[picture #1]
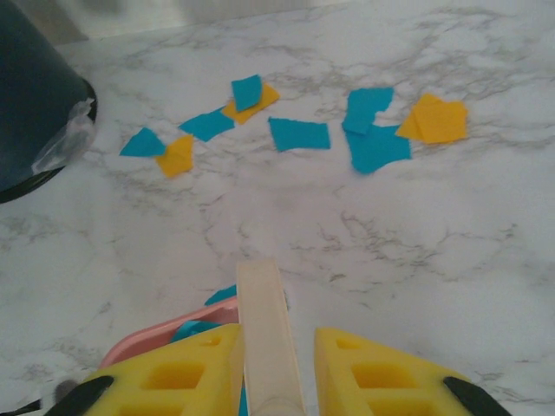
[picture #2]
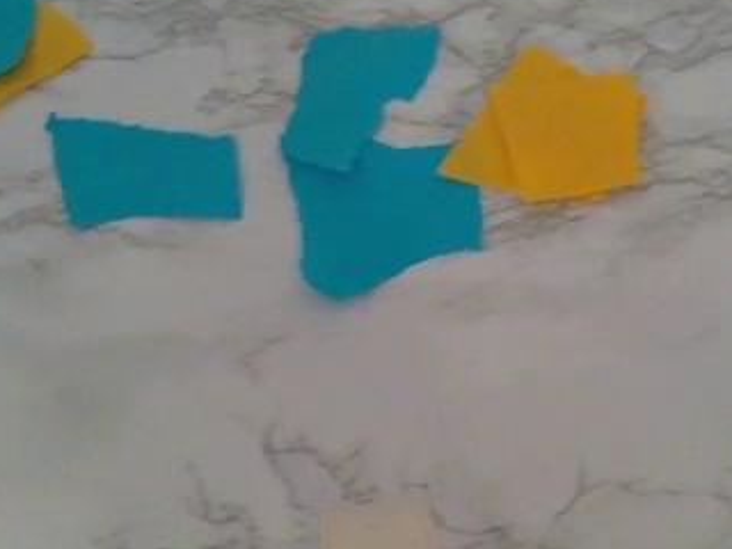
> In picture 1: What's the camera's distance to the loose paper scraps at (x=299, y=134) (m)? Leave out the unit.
0.381
